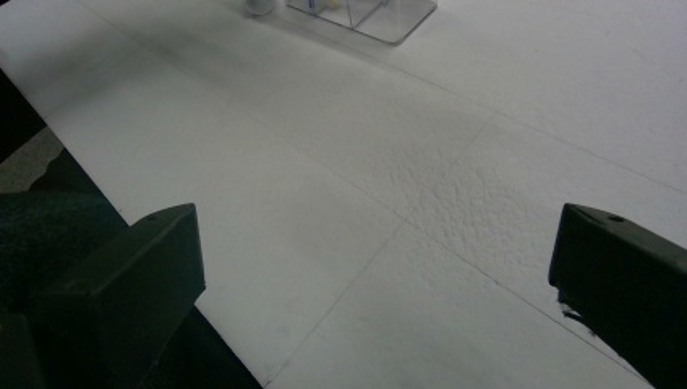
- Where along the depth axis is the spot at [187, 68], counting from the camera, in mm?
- 297 millimeters
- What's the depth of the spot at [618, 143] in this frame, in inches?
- 7.6 inches
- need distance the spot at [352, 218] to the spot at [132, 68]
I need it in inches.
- 10.1 inches
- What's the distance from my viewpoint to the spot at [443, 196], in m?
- 0.196 meters
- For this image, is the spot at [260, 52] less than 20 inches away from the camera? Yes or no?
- Yes
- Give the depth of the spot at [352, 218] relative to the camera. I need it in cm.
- 20.0 centimeters
